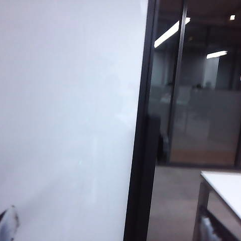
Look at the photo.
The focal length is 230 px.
Is the separation between point (30, 140) and the camera under 0.8 m?
yep
what is distance of point (19, 187) to the camera
0.37 m
As seen in the photo, which lies farther from the camera: point (194, 145) or point (142, 70)?
point (194, 145)
